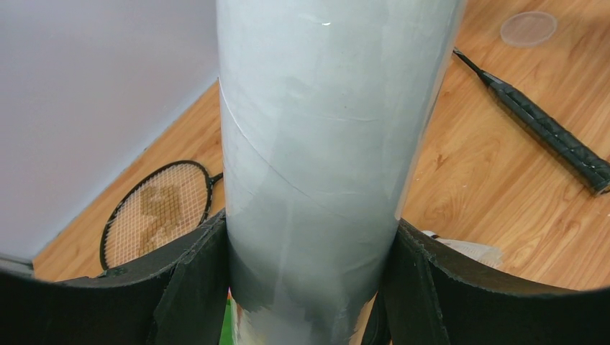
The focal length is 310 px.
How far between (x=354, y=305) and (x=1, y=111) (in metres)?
0.672

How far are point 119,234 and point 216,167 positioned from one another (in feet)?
0.692

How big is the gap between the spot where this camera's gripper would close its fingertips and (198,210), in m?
0.394

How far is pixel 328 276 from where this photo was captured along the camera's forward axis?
3.71 inches

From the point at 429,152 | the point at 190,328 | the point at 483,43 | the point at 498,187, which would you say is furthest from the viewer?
the point at 483,43

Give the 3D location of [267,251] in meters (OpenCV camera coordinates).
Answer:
(-0.013, 0.023, 0.093)

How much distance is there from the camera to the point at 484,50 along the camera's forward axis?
44.7cm

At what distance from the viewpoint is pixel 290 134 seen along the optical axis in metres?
0.073

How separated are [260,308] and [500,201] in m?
0.325

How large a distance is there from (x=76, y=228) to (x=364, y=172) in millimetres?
725

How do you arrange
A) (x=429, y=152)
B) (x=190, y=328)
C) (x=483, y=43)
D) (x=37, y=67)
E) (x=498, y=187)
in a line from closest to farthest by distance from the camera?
(x=190, y=328) → (x=498, y=187) → (x=429, y=152) → (x=483, y=43) → (x=37, y=67)

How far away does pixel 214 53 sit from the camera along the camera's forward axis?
0.674 meters

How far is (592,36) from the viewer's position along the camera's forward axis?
1.293 ft

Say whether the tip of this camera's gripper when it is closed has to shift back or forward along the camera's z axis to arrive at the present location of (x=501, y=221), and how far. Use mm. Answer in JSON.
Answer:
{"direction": "forward", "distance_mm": 180}

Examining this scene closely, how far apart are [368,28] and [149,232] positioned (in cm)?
55.0

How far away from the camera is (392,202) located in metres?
0.088

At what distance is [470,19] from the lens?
0.487 metres

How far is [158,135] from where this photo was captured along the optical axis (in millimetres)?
661

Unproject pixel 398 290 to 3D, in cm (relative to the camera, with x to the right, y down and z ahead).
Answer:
(3.0, 4.0, 10.7)

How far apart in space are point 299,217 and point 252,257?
0.085 ft

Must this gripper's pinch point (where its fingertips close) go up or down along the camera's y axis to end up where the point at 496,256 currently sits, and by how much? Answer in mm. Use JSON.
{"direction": "down", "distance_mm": 60}

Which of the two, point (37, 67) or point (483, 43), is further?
point (37, 67)

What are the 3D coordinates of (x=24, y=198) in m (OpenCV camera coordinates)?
(-0.542, 0.042, 0.582)

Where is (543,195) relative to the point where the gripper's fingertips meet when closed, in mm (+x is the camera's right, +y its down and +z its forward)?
(249, 3, 177)

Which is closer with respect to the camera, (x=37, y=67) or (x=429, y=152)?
(x=429, y=152)

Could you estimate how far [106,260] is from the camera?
1.737 feet

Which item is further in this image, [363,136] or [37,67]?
[37,67]
